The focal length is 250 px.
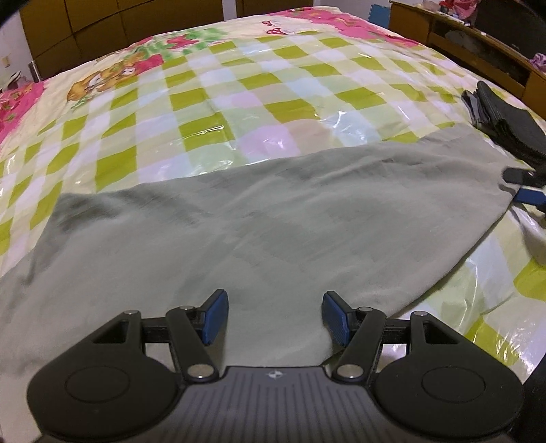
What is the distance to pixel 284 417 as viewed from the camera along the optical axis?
45 mm

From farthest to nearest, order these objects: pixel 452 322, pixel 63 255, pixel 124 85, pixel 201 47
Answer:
pixel 201 47
pixel 124 85
pixel 63 255
pixel 452 322

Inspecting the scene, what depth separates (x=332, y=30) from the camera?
606mm

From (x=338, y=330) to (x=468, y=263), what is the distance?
0.15m

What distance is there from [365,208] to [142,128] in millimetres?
287

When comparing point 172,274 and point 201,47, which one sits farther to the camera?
point 201,47

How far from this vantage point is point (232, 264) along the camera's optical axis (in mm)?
180

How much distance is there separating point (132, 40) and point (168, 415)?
2.43 metres

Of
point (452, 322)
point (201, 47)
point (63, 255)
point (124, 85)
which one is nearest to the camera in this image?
point (452, 322)

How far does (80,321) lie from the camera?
0.15 m

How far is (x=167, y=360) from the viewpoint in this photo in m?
0.13

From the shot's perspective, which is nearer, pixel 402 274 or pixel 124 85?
pixel 402 274

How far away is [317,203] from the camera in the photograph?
0.20 m

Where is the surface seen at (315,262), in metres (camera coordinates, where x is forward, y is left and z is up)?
(0.175, -0.029, -0.019)

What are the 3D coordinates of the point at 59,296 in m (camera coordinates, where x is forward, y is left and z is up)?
(0.157, 0.185, -0.052)

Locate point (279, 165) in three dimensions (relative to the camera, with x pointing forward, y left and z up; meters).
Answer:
(0.236, -0.005, 0.066)

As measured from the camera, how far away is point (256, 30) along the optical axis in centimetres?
57.4

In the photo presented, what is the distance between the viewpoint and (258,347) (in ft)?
0.48

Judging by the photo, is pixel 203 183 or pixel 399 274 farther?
pixel 203 183

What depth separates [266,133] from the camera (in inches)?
10.23

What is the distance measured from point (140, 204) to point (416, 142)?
0.31 meters

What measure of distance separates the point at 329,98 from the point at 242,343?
318mm

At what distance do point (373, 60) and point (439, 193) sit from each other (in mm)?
357
